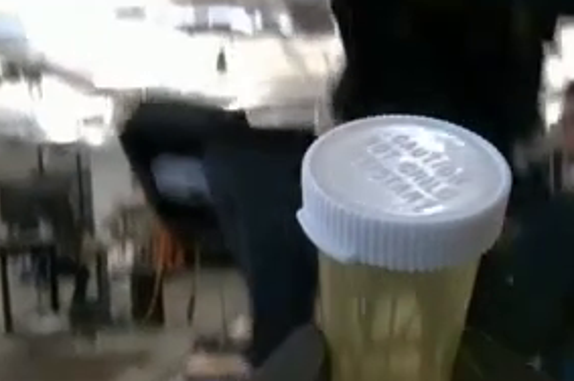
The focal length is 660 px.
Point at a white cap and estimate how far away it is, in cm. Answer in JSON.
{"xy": [404, 177], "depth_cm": 8.3}
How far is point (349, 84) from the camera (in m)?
0.203
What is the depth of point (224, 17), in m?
4.911
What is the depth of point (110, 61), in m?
4.899
